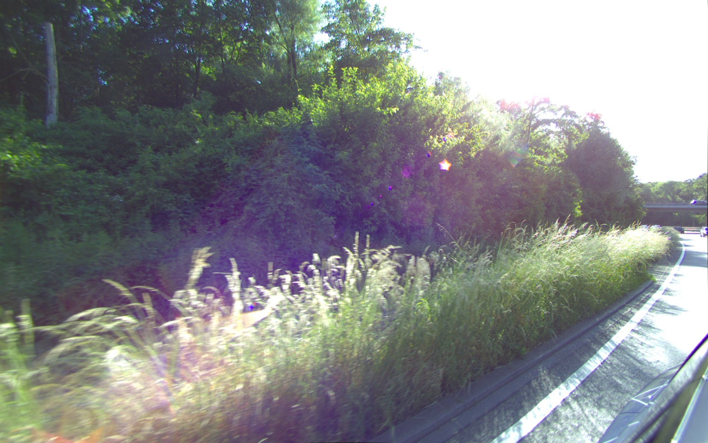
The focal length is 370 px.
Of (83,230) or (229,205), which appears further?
(229,205)

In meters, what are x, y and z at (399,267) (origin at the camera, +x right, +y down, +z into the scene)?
(1.14, 1.11, 8.39)

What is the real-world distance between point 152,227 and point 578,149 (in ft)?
152

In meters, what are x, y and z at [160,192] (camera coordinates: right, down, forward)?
(-4.15, -0.53, 8.06)

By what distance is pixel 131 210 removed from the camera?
7484 millimetres

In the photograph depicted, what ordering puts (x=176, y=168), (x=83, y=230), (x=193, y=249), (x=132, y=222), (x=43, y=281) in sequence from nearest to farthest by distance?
(x=43, y=281)
(x=193, y=249)
(x=83, y=230)
(x=132, y=222)
(x=176, y=168)

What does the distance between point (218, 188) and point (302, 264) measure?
3562 mm

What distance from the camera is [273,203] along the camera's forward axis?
7037 millimetres

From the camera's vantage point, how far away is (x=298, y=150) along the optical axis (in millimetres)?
8331

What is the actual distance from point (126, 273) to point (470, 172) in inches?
406

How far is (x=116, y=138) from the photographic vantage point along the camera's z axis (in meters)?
11.3

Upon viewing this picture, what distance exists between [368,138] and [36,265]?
6.75m

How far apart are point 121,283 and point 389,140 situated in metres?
6.79

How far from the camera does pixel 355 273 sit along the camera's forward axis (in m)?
7.38

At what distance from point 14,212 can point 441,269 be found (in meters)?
9.14

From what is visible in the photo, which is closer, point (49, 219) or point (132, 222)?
point (49, 219)

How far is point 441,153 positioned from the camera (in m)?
12.0

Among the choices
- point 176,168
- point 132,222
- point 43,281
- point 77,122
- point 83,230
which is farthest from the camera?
point 77,122

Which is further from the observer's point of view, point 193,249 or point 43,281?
point 193,249

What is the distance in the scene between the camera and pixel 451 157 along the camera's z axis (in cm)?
1152

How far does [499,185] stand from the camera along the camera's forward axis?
42.7 feet

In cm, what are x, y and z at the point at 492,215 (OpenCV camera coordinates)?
(515, -8, 1319)

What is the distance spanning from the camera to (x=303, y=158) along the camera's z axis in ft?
24.6
